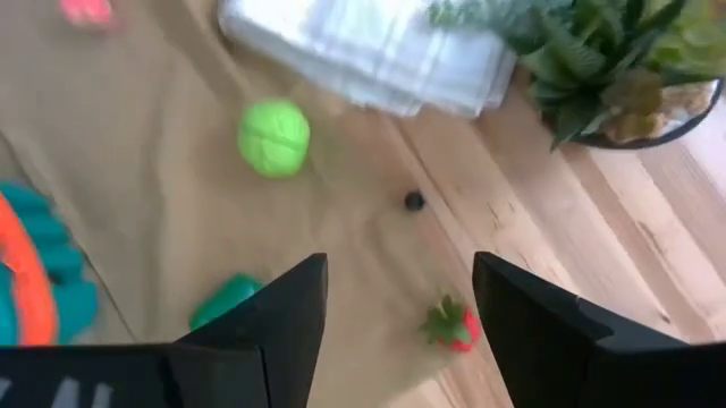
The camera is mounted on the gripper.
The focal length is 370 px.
If the green ball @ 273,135 were picked up and set down at the strawberry @ 452,328, it would have traveled across the image to the right.
Taking the potted succulent as reference, the strawberry @ 452,328 appears on the left side in the photo.
Along the image's vertical axis, the potted succulent is displaced from the strawberry @ 452,328 in this direction: up.
Along the image's vertical axis, the green ball is displaced from the strawberry @ 452,328 in this direction: up.
